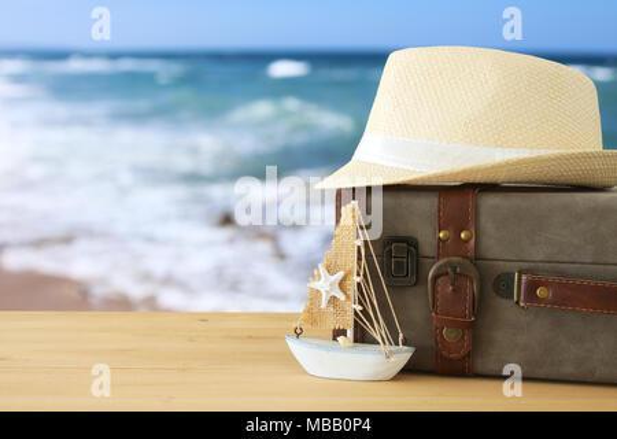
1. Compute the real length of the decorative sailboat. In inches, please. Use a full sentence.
Based on the photo, the length of the decorative sailboat is estimated at 5.7 inches.
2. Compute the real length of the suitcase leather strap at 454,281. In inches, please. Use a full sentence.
Based on the photo, the length of the suitcase leather strap at 454,281 is estimated at 6.0 inches.
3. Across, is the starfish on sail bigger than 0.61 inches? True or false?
True.
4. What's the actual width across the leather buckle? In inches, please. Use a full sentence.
From the image, the width of the leather buckle is estimated at 1.6 inches.
